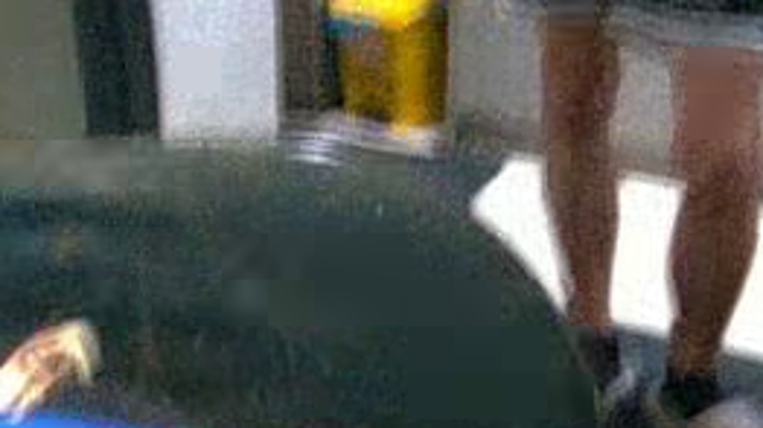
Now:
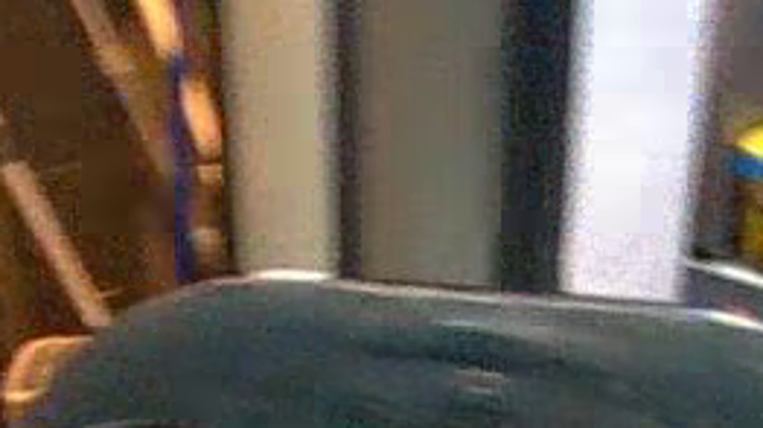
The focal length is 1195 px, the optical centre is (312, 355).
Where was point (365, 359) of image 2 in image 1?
out of view
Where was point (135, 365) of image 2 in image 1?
out of view
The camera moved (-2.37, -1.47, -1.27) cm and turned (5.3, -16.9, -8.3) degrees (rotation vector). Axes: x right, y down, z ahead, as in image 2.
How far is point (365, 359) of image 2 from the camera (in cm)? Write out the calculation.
Same point in image 1: out of view, so can't triangulate
Estimated depth ≈ 48.4 cm
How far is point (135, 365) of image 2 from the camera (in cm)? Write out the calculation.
Same point in image 1: out of view, so can't triangulate
Estimated depth ≈ 50.2 cm
